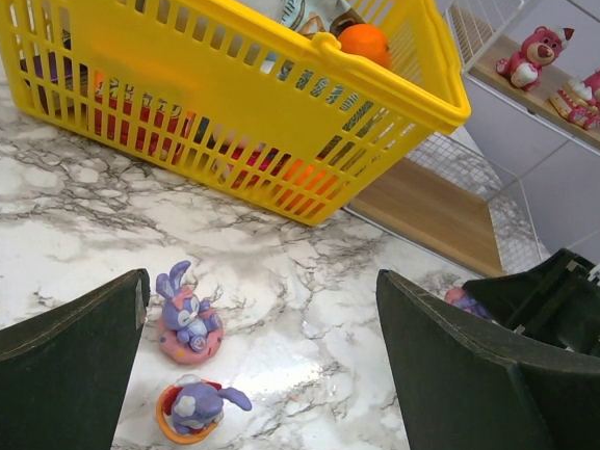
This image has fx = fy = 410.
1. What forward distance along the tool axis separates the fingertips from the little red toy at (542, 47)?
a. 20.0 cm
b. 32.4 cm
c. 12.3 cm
b.
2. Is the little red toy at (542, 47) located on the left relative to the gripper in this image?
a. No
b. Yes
a.
